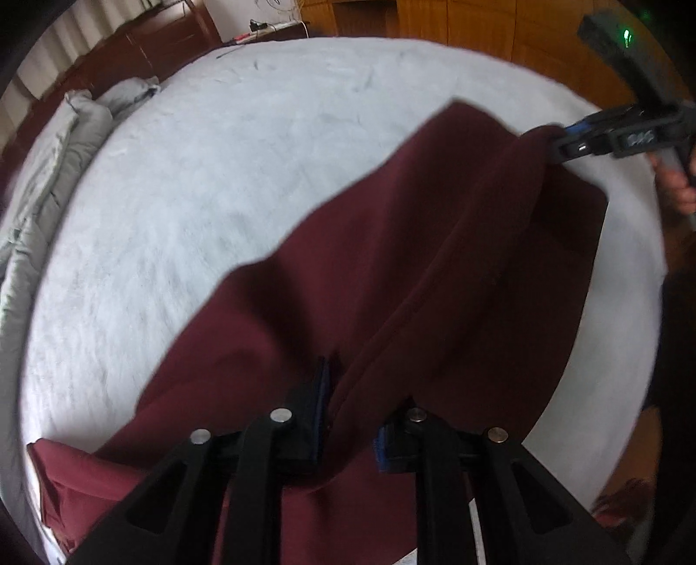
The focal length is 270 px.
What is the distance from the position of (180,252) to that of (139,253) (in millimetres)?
65

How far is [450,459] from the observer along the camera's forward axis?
52mm

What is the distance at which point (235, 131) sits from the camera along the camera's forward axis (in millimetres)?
211

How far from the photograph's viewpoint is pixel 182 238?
6.67 inches

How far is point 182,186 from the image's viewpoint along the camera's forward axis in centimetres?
19.8

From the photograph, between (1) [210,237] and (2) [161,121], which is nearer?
(1) [210,237]

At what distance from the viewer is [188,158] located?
217mm

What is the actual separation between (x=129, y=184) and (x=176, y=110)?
0.607 feet

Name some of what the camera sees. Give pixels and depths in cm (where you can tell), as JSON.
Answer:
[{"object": "dark headboard", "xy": [144, 52]}, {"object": "white bed", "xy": [182, 183], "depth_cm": 20.0}, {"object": "dark red pants", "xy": [391, 278]}]

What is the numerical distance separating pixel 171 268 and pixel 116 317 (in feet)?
0.26

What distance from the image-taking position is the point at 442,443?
0.06 metres

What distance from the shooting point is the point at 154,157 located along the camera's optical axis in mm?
259

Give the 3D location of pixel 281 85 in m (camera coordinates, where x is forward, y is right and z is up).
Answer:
(0.236, -0.077, 0.247)

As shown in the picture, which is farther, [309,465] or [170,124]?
[170,124]

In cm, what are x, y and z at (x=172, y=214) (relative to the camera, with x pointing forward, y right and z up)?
(18.6, -14.9, 6.9)

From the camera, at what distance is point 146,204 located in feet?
0.69

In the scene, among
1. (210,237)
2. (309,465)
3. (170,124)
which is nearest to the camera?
(309,465)

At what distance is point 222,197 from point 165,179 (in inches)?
4.59
